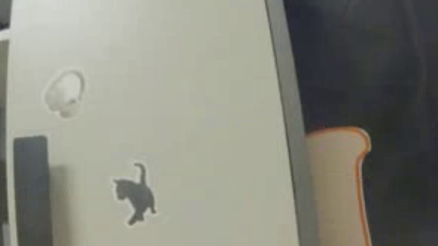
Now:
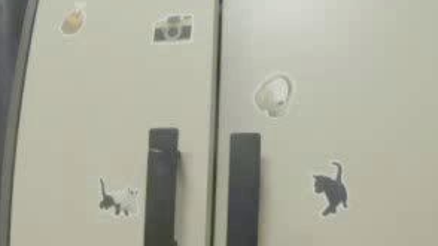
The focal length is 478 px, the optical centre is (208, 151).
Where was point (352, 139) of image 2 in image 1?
[158, 135]
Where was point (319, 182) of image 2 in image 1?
[121, 187]
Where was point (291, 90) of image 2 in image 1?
[84, 86]
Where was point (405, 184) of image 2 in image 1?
[219, 180]
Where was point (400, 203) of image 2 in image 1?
[215, 202]
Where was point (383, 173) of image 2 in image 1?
[194, 170]
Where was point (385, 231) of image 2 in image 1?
[202, 235]
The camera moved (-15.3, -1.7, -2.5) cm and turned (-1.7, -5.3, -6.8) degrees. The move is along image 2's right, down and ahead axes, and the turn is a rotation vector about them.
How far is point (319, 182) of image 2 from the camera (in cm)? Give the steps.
Same point in image 1: (121, 187)
Lens distortion: too large to triangulate
Estimated depth ≈ 47.4 cm
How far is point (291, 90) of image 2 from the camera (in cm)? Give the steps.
Same point in image 1: (84, 86)
Lens distortion: too large to triangulate
Estimated depth ≈ 49.8 cm
